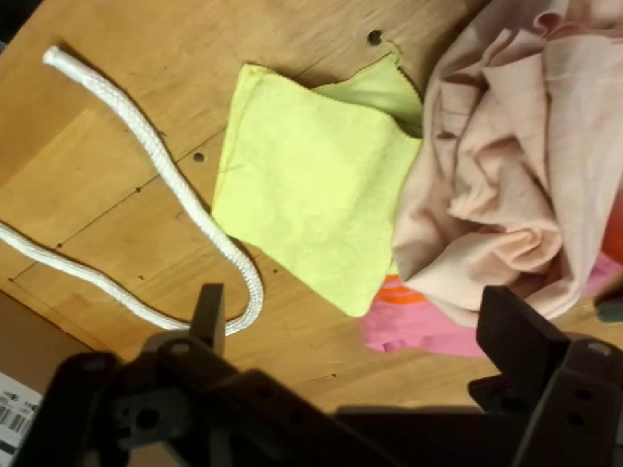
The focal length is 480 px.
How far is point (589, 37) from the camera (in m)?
0.230
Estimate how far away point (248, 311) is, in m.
0.484
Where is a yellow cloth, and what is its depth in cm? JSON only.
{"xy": [317, 154], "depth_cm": 33.2}
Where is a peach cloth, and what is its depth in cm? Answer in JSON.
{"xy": [539, 93], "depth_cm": 24.2}
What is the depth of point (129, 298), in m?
0.512
